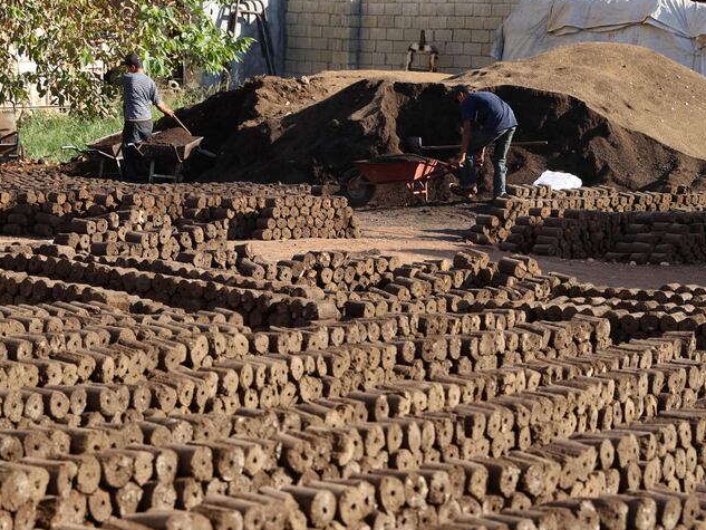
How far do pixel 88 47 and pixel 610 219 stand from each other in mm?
8123

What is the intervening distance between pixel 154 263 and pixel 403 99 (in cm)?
1188

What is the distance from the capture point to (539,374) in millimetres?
7356

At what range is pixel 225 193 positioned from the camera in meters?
16.2

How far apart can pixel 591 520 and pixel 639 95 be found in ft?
59.4

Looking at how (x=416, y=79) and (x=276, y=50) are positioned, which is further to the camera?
(x=276, y=50)

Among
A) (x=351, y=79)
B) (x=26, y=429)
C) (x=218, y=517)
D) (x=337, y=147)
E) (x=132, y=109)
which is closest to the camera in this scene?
(x=218, y=517)

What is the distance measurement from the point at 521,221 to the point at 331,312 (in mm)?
6661

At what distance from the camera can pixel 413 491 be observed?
5312mm

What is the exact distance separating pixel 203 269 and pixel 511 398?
4630 millimetres

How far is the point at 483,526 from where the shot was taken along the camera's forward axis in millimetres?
4879

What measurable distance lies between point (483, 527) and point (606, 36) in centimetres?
2405

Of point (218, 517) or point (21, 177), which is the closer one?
point (218, 517)

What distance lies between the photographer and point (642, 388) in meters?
7.45

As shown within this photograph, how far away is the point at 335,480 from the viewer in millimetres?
5265

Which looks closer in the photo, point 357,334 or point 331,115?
point 357,334

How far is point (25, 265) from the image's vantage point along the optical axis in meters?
11.0

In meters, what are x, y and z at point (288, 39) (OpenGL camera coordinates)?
(-1.58, 5.51, -32.81)

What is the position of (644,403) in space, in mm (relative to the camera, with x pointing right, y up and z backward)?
(1619, -769, -7467)

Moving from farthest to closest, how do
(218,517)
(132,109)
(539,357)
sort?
(132,109), (539,357), (218,517)

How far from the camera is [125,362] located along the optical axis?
7.10 meters

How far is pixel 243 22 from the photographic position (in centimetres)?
3183

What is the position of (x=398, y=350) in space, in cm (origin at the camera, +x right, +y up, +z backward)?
(27, -50, -786)
